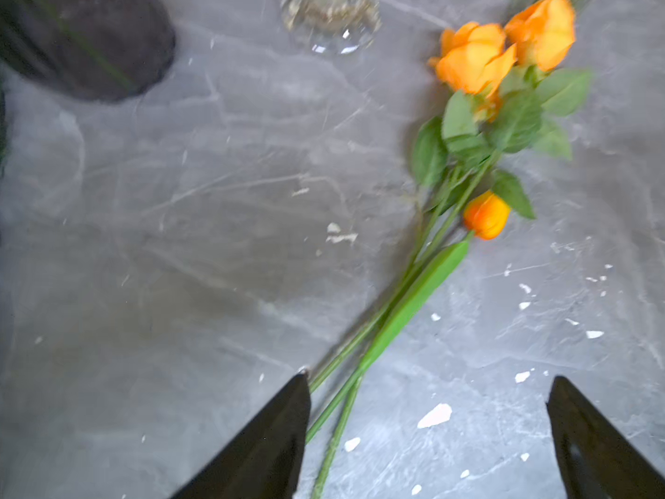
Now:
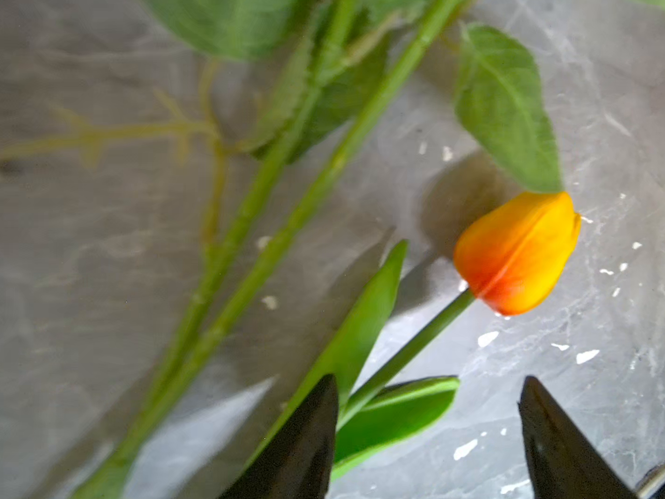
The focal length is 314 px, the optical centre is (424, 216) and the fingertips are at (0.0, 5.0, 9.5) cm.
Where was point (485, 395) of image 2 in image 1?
[529, 342]
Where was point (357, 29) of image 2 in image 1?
[461, 174]
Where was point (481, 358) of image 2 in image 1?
[522, 316]
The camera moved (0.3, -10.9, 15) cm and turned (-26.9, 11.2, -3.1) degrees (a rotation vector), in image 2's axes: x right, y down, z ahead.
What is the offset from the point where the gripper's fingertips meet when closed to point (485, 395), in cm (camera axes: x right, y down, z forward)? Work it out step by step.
Match in image 1: (529, 342)
Lens distortion: small
With the camera's turn undone = (529, 342) rotated by (26.9, -11.2, 3.1) degrees = (456, 189)
Disparity in y = 189 − 395 = -206 px
Pixels from centre = 189 − 216 = -27 px
Depth = (focal length × move down − pixels from centre × move ahead) ÷ disparity = (314 × (-10.9) − (-27) × 15) ÷ (-206) = (-3422.6 − (-405)) ÷ (-206) = -3017.6 ÷ (-206) = 14.6 cm
Right of the camera ≈ 2.9 cm
Down from the camera ≈ 7.8 cm
From the fingertips = (right, down, depth) − fingertips = (2.9, 7.8, 14.6) − (0.0, 5.0, 9.5) = (2.9, 2.8, 5.1) cm
Would closing now pinch that exact spot? no
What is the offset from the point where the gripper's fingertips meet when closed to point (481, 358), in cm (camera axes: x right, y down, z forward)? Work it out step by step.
Match in image 1: (522, 316)
Lens distortion: small
With the camera's turn undone = (522, 316) rotated by (26.9, -11.2, 3.1) degrees = (453, 167)
Disparity in y = 167 − 358 = -191 px
Pixels from centre = 167 − 216 = -49 px
Depth = (focal length × move down − pixels from centre × move ahead) ÷ disparity = (314 × (-10.9) − (-49) × 15) ÷ (-191) = (-3422.6 − (-735)) ÷ (-191) = -2687.6 ÷ (-191) = 14.1 cm
Right of the camera ≈ 2.6 cm
Down from the camera ≈ 5.9 cm
From the fingertips = (right, down, depth) − fingertips = (2.6, 5.9, 14.1) − (0.0, 5.0, 9.5) = (2.6, 0.9, 4.6) cm
Would closing now pinch that exact spot? no
